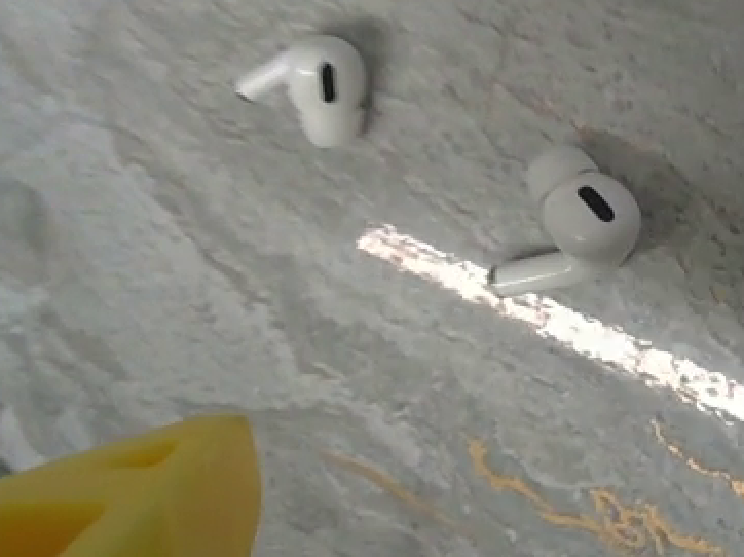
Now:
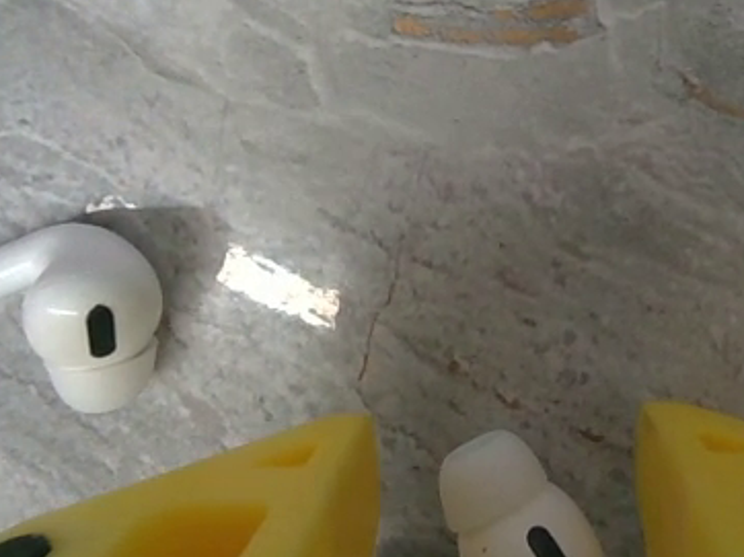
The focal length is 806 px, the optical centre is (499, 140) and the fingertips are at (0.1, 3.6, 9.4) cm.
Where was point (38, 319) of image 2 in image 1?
[294, 81]
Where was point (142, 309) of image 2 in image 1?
[354, 75]
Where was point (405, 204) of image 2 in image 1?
out of view
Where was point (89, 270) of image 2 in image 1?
[322, 48]
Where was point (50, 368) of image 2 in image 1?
[302, 120]
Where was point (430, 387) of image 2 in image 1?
[530, 124]
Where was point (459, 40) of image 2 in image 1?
out of view
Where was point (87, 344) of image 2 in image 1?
[321, 91]
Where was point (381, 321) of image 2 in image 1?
[497, 81]
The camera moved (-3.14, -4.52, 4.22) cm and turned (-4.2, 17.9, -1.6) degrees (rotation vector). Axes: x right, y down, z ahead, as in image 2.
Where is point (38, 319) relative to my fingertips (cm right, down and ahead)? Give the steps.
In image 1: (294, 81)
Lens distortion: small
Corrected for the turn = (294, 81) rotated by (4.2, -17.9, 1.6) degrees = (-9, -3)
Shift in y = -3 - 319 = -322 px
Pixels from centre = -3 - 140 = -143 px
Depth = (focal length · move down - pixels from centre · move ahead) / shift = (806 · (-4.52) - (-143) · 4.22) / (-322) = (-3643.12 - (-603.46)) / (-322) = -3039.66 / (-322) = 9.4 cm
Right of the camera = (x - centre x) · depth / focal length = (38 - 499) · 9.4 / 806 = -5.4 cm
Down from the camera = (y - centre y) · depth / focal length = (319 - 140) · 9.4 / 806 = 2.1 cm
Offset = (right, down, depth) - fingertips = (-5.4, 2.1, 9.4) - (0.1, 3.6, 9.4) = (-5.5, -1.5, 0.0) cm
Between the fingers? no
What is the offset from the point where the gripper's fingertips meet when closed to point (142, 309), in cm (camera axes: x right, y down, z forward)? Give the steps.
In image 1: (354, 75)
Lens distortion: small
Corrected for the turn = (354, 75) rotated by (4.2, -17.9, 1.6) degrees = (69, -5)
Shift in y = -5 - 309 = -314 px
Pixels from centre = -5 - 140 = -145 px
Depth = (focal length · move down - pixels from centre · move ahead) / shift = (806 · (-4.52) - (-145) · 4.22) / (-314) = (-3643.12 - (-611.9)) / (-314) = -3031.22 / (-314) = 9.7 cm
Right of the camera = (x - centre x) · depth / focal length = (142 - 499) · 9.7 / 806 = -4.3 cm
Down from the camera = (y - centre y) · depth / focal length = (309 - 140) · 9.7 / 806 = 2.0 cm
Offset = (right, down, depth) - fingertips = (-4.3, 2.0, 9.7) - (0.1, 3.6, 9.4) = (-4.4, -1.6, 0.3) cm
Between the fingers? maybe
